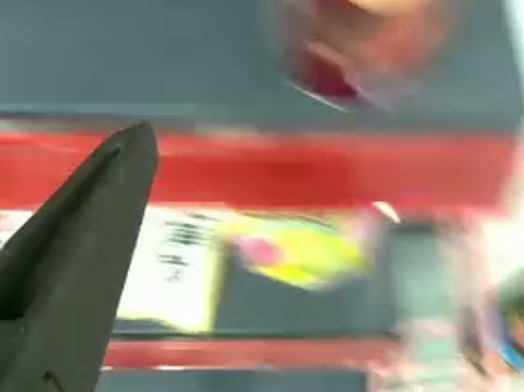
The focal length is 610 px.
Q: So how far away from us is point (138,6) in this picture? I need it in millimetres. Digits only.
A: 280
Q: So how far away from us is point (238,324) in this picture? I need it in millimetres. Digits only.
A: 639
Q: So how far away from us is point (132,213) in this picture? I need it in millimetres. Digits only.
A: 113
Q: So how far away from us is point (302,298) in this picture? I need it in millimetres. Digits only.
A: 645
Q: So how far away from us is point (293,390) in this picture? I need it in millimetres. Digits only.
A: 985
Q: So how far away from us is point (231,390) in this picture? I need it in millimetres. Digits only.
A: 995
